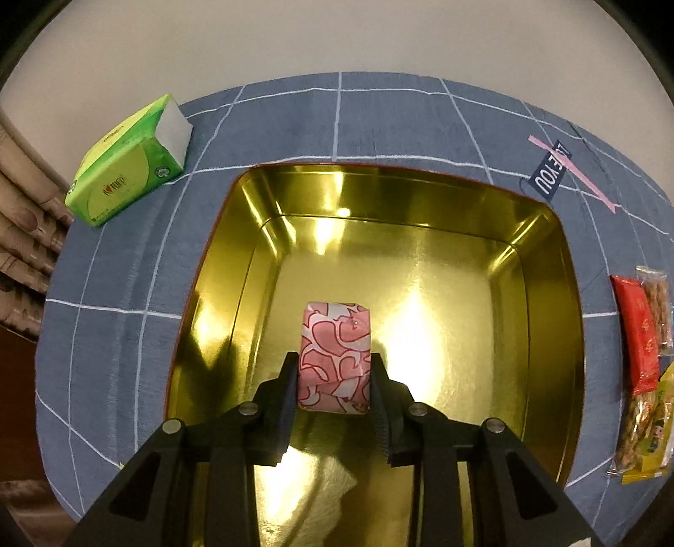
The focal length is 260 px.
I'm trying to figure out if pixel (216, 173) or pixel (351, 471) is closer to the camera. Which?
pixel (351, 471)

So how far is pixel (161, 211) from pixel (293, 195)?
13.1 cm

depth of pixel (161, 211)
18.0 cm

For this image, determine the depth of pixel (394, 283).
14.2 cm

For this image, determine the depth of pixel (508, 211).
11.4 cm

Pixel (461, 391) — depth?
11.9 cm

